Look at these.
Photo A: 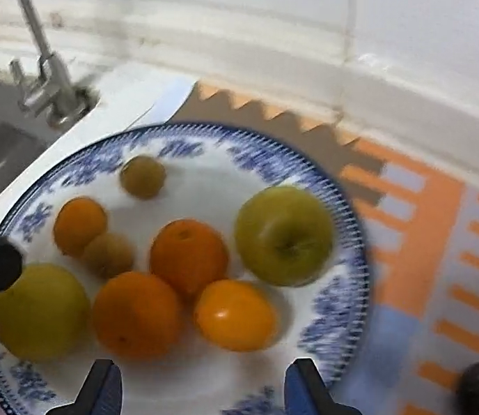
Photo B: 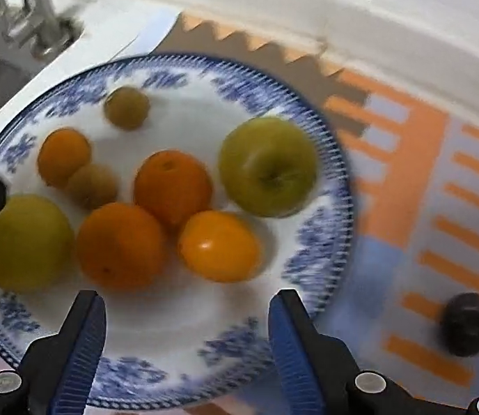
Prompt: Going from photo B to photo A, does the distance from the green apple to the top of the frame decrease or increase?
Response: Increase.

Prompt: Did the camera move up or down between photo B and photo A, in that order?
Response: Up.

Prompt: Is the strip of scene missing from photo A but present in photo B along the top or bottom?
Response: Bottom.

